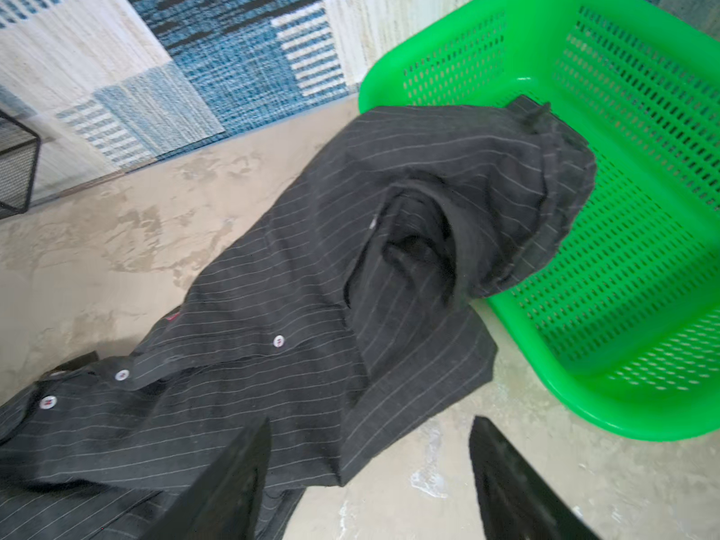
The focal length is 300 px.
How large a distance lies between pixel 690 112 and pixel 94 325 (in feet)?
2.271

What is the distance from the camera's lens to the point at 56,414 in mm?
317

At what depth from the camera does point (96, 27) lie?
366mm

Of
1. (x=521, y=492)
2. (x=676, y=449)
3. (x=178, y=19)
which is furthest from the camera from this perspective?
(x=178, y=19)

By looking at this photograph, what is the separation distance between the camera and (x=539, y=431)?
0.843ft

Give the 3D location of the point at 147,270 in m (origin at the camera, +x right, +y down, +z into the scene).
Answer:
(-0.290, 0.000, 0.426)

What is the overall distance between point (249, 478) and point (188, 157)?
1.700 feet

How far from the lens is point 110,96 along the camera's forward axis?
17.04 inches

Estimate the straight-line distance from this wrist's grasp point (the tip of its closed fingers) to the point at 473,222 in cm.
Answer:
14.9

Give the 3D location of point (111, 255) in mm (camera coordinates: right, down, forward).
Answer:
(-359, -20, 452)

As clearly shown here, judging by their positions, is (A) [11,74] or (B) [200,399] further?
(A) [11,74]

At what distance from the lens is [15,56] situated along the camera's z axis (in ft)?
1.243

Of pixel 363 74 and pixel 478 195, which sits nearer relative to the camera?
pixel 478 195

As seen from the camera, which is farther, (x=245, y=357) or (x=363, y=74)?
(x=363, y=74)

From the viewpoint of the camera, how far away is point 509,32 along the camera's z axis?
0.336m

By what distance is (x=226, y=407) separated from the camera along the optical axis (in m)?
0.283

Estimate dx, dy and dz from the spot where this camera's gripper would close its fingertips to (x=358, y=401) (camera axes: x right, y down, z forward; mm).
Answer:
(-2, 42, 134)

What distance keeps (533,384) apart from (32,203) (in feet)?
2.631

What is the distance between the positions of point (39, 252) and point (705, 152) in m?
0.845

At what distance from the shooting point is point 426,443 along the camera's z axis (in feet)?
0.905

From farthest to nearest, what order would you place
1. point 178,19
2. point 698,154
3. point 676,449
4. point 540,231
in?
1. point 178,19
2. point 698,154
3. point 676,449
4. point 540,231

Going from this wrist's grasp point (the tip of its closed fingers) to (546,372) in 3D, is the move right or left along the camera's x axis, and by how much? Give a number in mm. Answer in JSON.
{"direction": "right", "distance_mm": 115}

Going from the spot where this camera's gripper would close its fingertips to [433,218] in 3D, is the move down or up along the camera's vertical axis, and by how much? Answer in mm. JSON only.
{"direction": "up", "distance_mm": 85}

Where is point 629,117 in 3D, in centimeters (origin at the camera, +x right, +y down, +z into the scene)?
(27.6, -14.7, 30.0)

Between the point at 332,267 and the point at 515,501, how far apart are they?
264 millimetres

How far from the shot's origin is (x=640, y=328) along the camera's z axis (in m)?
0.260

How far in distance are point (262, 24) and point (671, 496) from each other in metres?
0.601
